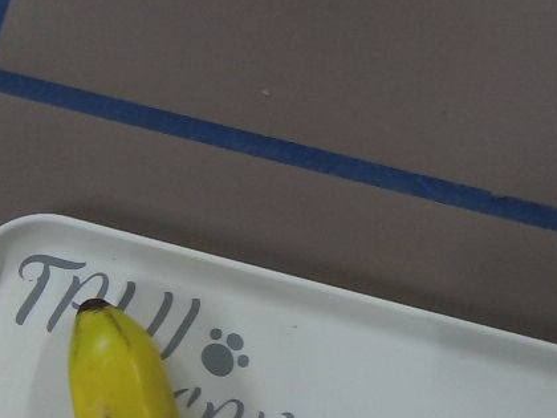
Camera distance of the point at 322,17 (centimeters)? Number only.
27.5
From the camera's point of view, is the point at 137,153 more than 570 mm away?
Nope.
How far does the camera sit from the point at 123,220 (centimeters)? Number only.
26.7
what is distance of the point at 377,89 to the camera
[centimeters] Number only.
27.1
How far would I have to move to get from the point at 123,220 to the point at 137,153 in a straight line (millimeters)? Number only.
30
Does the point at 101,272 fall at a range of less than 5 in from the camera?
Nope.
